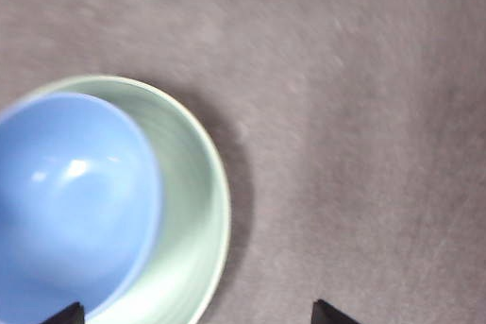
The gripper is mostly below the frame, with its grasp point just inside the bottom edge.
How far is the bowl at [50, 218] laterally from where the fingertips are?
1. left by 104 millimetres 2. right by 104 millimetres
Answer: 1
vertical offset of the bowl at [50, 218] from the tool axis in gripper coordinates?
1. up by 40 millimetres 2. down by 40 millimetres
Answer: 2
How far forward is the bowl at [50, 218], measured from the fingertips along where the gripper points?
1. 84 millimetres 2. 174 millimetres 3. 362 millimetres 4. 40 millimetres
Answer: 2
